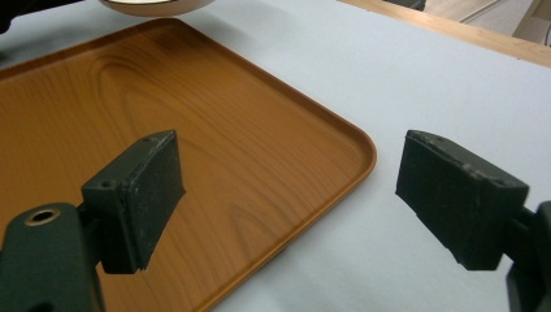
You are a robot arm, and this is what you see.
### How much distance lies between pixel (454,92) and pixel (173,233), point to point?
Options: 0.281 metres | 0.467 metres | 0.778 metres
0.281 metres

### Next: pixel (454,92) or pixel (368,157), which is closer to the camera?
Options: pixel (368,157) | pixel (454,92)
pixel (368,157)

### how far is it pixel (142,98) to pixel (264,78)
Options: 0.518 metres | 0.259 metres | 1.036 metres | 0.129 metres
0.129 metres

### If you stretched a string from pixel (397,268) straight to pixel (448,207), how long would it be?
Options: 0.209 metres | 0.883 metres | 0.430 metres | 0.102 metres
0.102 metres

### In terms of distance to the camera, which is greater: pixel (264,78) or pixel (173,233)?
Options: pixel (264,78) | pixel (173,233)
pixel (264,78)

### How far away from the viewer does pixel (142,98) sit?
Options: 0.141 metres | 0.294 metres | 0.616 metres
0.294 metres

